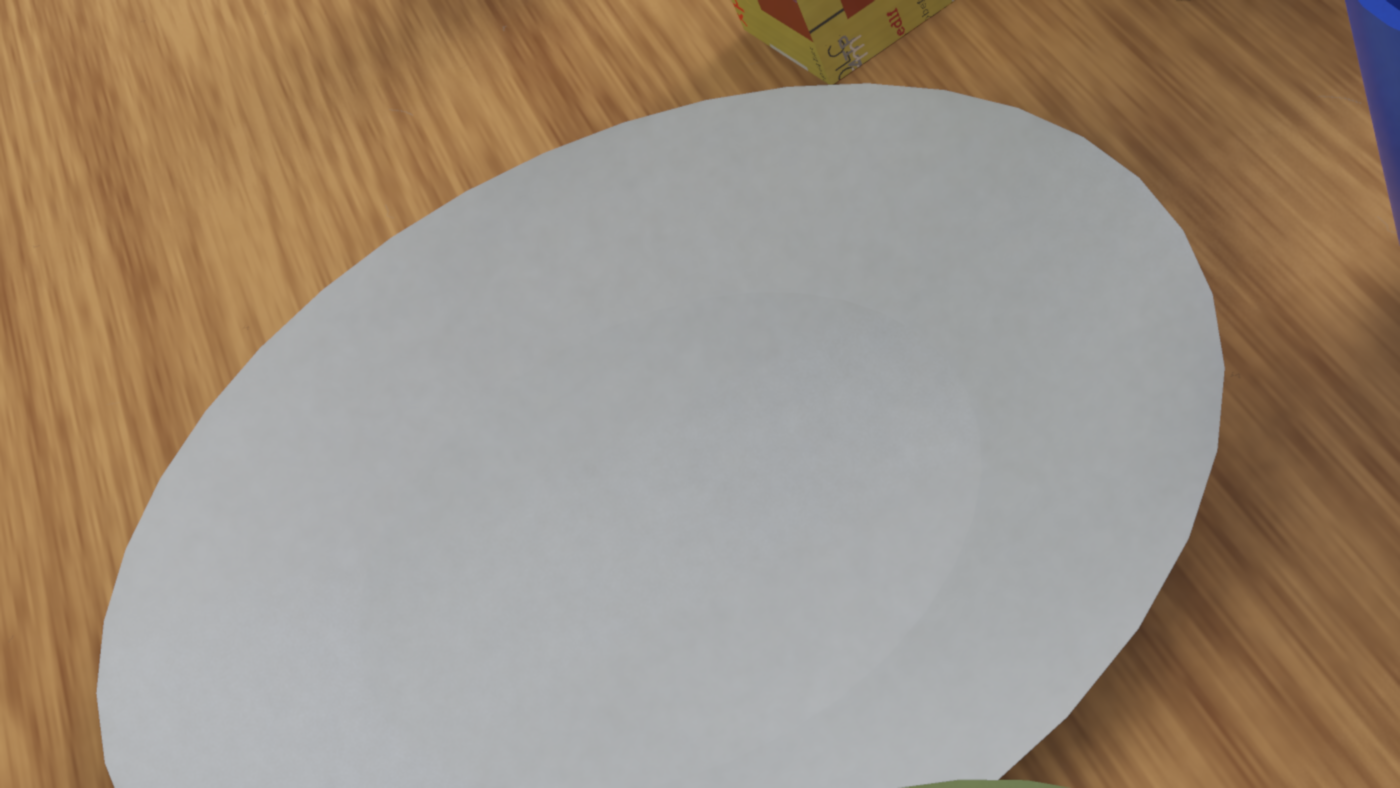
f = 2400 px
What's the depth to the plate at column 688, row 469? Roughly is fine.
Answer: About 0.44 meters.
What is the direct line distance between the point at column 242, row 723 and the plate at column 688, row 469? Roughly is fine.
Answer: About 0.09 meters.
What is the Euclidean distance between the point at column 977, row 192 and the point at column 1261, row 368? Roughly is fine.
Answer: About 0.07 meters.
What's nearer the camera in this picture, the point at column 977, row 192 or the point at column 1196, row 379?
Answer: The point at column 1196, row 379.
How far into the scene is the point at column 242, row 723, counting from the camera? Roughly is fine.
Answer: About 0.42 meters.
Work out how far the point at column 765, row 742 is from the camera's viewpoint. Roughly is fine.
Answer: About 0.39 meters.
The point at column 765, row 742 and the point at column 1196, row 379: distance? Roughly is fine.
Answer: About 0.09 meters.
